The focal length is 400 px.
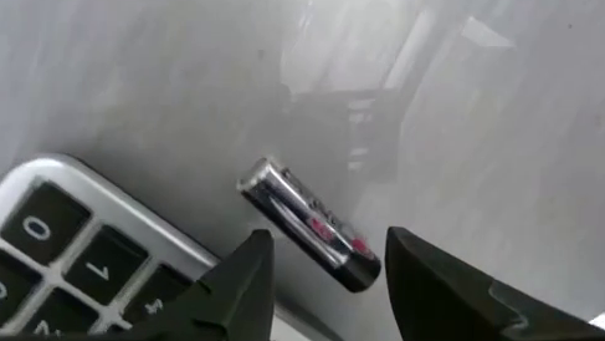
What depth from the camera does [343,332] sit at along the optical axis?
137 mm

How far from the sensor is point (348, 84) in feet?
0.369

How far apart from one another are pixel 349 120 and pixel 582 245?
0.101 meters

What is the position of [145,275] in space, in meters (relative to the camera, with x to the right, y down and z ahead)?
(-0.038, 0.025, 0.096)

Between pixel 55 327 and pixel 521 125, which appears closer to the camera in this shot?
pixel 55 327

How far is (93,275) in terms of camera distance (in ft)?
0.308

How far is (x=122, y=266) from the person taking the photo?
9.4cm

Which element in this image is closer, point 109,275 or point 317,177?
point 109,275

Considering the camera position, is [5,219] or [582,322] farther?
[5,219]

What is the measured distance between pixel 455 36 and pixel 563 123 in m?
0.048

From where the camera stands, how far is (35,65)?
0.317 feet

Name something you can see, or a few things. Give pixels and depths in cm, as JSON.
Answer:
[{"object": "calculator", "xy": [85, 271], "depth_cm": 9.3}, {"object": "silvery battery", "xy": [308, 225], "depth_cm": 10.4}]

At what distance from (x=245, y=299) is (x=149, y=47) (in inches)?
2.64

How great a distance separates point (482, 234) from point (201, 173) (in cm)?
9.4

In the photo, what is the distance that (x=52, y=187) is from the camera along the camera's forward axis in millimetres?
88

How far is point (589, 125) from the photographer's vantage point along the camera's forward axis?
131 millimetres

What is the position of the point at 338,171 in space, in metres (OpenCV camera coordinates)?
(0.011, 0.000, 0.119)

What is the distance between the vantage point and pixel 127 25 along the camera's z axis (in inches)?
3.86
